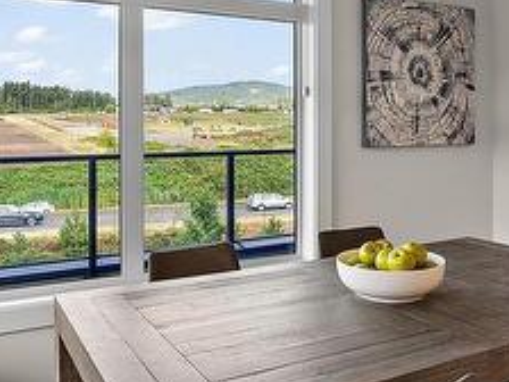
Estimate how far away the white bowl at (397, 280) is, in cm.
174.9
